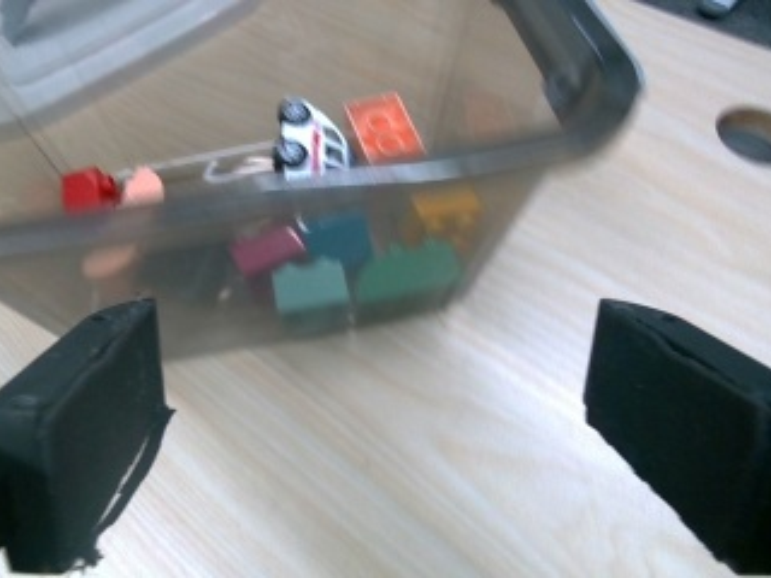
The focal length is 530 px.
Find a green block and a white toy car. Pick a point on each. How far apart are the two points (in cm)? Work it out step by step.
Green block: pixel (309, 285), depth ≈ 21.2 cm
White toy car: pixel (309, 148), depth ≈ 25.7 cm
Difference across the image ≈ 6.8 cm
Depth difference = 25.7 − 21.2 = 4.5 cm
Distance = √(difference across the image² + depth difference²) = √(6.8² + 4.5²) = 8.2 cm
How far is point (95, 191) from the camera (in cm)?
26.1
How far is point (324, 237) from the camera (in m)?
0.180
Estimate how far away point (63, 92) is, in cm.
33.4
